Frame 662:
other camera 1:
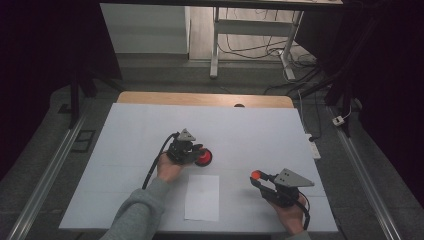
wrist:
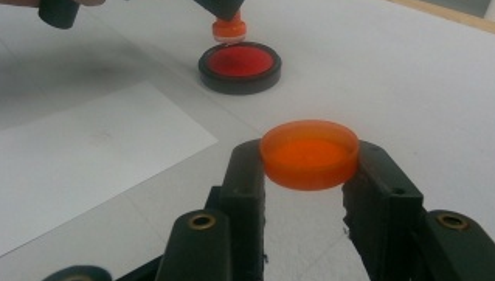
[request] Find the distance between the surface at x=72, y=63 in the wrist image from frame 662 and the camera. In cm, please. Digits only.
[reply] 31.4
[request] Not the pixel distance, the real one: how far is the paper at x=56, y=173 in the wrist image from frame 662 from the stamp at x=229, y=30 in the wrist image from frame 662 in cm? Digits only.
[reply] 14.9
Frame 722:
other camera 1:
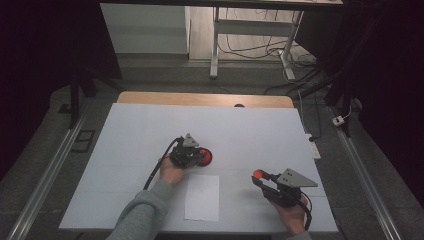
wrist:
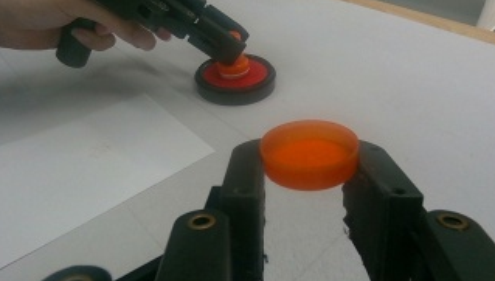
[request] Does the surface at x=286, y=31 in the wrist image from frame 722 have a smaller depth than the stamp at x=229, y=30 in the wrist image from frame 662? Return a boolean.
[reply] false
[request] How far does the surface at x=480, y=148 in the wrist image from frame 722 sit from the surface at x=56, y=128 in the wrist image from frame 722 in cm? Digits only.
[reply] 30.7
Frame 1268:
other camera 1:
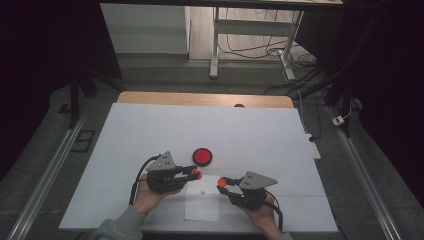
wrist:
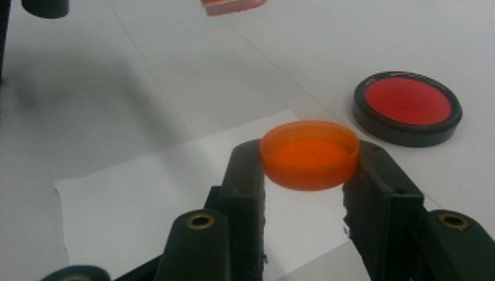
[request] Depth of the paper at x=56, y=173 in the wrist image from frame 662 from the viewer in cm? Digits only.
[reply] 21.1
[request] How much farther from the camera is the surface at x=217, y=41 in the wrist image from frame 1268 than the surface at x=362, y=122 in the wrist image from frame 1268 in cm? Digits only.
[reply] 10.2
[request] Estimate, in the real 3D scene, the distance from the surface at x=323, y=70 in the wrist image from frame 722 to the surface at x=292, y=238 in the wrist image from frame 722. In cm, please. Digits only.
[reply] 18.8
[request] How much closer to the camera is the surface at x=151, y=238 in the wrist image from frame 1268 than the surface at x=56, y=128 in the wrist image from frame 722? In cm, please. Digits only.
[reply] 9.8
